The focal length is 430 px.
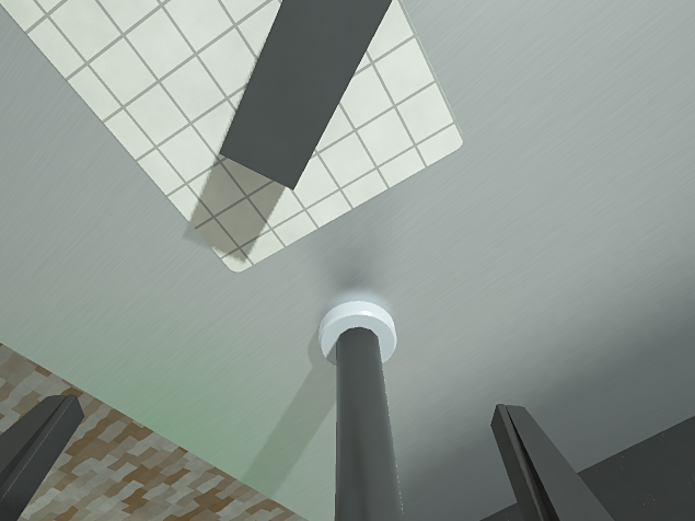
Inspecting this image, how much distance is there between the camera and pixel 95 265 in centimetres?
46.0

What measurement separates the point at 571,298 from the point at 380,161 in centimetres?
28.0

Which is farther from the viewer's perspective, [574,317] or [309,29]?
[574,317]

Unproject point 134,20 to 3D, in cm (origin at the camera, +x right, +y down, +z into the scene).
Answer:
(-17.2, -19.3, 34.9)

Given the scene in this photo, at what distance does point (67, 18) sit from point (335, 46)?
8.93 inches

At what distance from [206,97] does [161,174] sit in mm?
87

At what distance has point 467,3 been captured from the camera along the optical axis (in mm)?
353

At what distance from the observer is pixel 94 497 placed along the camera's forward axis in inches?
82.06

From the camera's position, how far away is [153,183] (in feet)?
1.370

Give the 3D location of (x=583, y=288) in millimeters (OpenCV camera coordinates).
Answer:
(269, 32, 495)

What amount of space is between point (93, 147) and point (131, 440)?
187.9cm

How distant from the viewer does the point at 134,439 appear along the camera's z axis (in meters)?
1.893

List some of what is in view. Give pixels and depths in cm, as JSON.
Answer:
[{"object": "block", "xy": [300, 82], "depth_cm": 30.6}]

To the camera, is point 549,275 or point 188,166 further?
point 549,275

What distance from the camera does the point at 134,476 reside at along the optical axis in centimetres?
201.7

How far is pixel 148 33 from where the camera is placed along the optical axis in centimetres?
35.4

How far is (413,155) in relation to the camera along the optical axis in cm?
41.1

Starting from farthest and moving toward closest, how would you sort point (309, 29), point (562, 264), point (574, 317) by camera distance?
point (574, 317) > point (562, 264) > point (309, 29)
